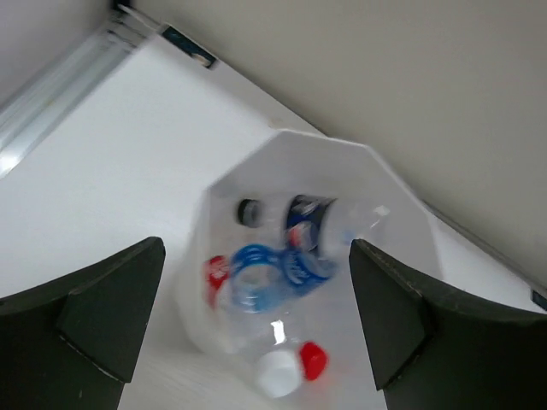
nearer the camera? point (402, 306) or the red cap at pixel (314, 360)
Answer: point (402, 306)
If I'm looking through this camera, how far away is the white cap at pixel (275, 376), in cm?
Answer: 22.5
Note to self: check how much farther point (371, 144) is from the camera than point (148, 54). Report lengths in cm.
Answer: 9.1
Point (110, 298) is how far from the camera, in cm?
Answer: 10.3
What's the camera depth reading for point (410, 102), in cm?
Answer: 55.6
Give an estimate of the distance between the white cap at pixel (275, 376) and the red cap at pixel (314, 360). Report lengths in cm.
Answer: 10.0
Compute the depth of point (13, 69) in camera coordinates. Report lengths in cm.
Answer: 46.5
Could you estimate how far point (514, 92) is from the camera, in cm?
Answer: 47.9
